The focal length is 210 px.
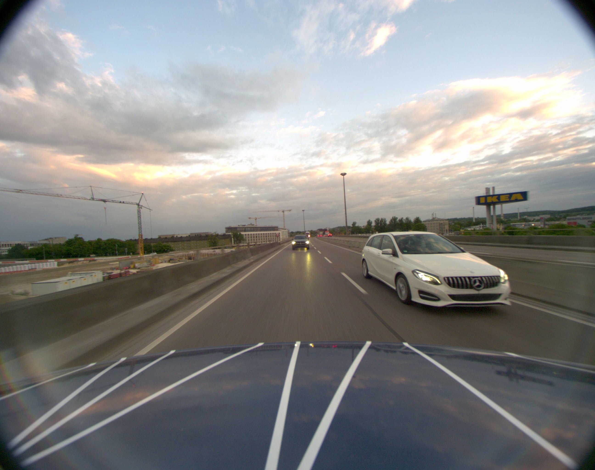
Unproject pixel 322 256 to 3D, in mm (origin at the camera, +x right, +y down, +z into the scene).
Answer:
(1803, 1430, 15687)

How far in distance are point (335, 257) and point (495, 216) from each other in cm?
8968

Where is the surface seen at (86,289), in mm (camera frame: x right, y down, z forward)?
(-50327, 12250, 49581)

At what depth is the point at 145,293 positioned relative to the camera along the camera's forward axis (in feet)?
15.0

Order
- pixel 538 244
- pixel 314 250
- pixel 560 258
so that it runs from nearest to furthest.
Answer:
1. pixel 560 258
2. pixel 538 244
3. pixel 314 250

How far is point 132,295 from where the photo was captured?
13.8 feet

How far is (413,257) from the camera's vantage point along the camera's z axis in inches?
221

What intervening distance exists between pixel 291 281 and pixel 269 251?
12253 mm

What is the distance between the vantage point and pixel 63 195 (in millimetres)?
77855

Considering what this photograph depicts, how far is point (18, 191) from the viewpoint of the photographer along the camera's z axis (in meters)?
70.2

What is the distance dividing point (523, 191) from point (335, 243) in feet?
257

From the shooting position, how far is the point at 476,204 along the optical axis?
246 feet

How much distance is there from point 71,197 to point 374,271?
382ft

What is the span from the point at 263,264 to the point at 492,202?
306ft

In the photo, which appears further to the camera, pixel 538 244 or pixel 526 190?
pixel 526 190

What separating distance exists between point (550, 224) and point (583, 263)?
4458 centimetres

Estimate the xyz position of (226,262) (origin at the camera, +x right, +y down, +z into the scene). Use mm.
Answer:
(-3278, 1125, 9498)

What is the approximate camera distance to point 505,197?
7098 centimetres

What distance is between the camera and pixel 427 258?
553cm

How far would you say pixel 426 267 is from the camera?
5069 mm

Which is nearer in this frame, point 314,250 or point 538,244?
point 538,244

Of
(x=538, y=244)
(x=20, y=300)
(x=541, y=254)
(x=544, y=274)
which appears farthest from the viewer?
(x=20, y=300)
